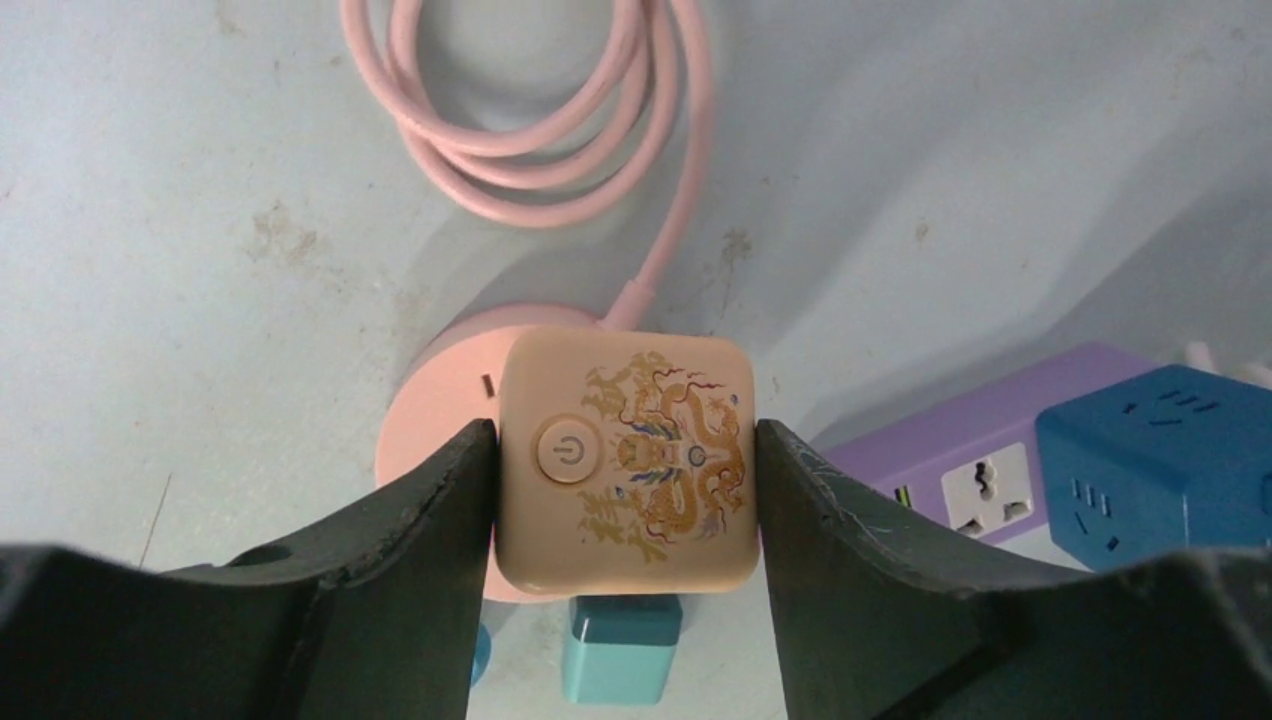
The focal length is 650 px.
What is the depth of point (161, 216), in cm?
19.8
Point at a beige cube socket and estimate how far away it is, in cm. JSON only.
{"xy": [624, 521], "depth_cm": 13.1}
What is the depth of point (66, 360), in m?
0.21
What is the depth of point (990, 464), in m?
0.24
